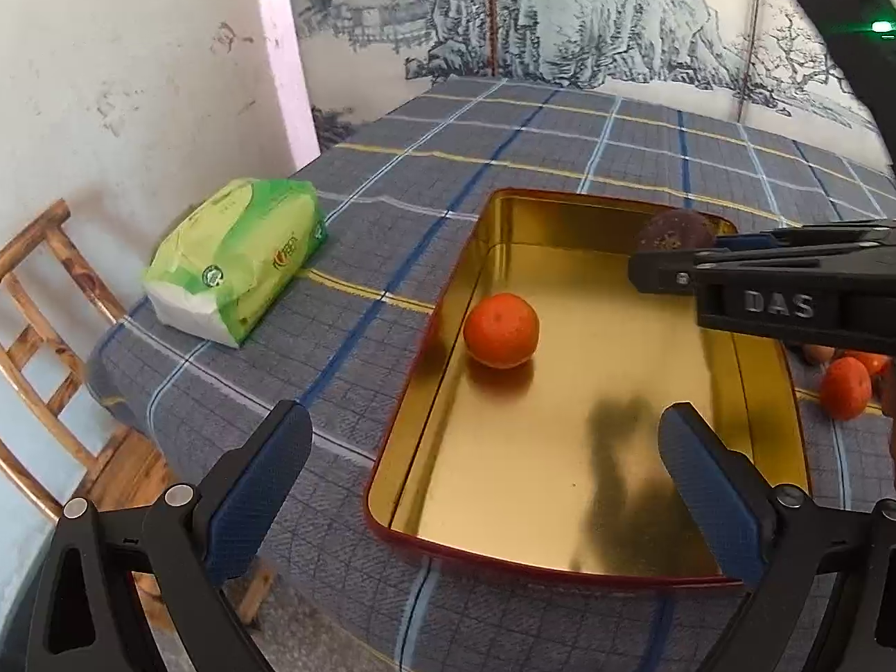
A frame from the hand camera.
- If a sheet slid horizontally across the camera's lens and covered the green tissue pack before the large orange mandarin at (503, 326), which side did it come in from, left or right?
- Left
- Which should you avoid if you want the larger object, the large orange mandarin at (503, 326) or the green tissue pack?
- The large orange mandarin
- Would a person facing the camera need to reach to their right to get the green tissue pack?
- Yes
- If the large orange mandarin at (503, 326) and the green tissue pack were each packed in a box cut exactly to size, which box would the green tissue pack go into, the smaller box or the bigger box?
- The bigger box
